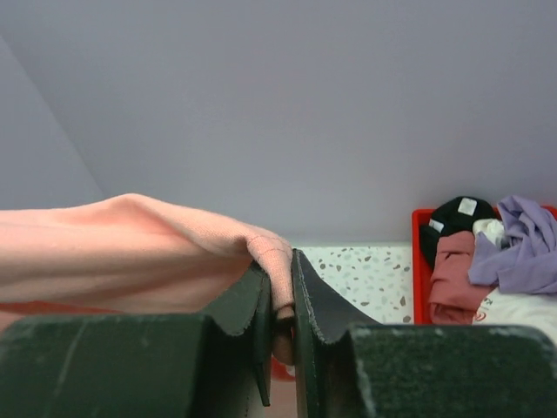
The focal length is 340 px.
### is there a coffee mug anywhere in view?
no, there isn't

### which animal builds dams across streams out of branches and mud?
beavers build dams out of branches and mud.

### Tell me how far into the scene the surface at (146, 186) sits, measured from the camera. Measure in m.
0.983

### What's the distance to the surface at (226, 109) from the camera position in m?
0.767

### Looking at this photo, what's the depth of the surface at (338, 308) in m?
0.082

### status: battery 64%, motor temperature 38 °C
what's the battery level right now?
the battery is at 64%.

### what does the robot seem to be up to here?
picking up or moving a piece of cloth

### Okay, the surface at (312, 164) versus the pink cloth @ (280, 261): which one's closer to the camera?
pink cloth @ (280, 261)

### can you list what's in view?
dark gripper jaws, pinkish fabric, a red bin, bundled cloths, a speckled surface, a grey wall

